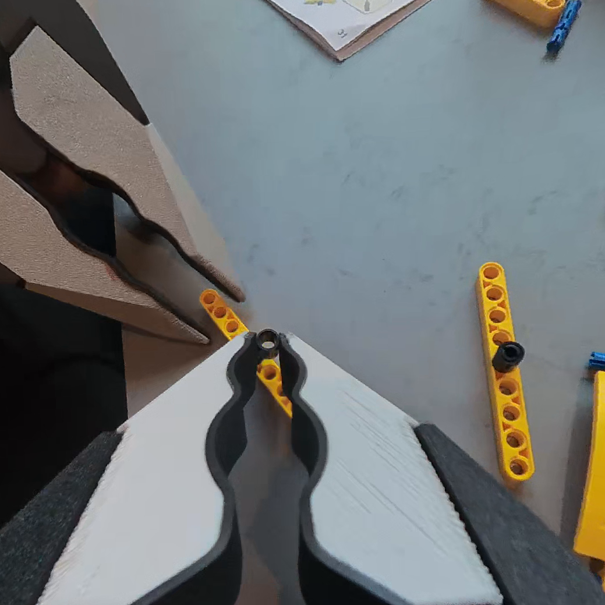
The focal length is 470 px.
Tell me: the spot at pixel (141, 147) or the spot at pixel (128, 66), which is nearer the camera?
the spot at pixel (141, 147)

If I'm looking through this camera, how far away is the spot at pixel (399, 220)? In cm, please.
about 19.0 centimetres

Find the depth of the spot at pixel (90, 71). In cm, please.
about 15.7 centimetres

What depth would a depth sensor at the camera report for the spot at pixel (181, 349)? In cm, please.
about 18.0 centimetres

Please tell me the depth of the spot at pixel (389, 259) as seen from the camera. In cm, please.
about 18.3 centimetres

How far is the spot at pixel (181, 349) away from the spot at pixel (90, 71)? In cm, please.
about 9.4 centimetres

Give me the range from the camera to the spot at pixel (487, 121). In cm, please.
about 20.4 centimetres

how far between the spot at pixel (141, 147) and the spot at pixel (389, 259)
In cm, please.
about 9.4 centimetres

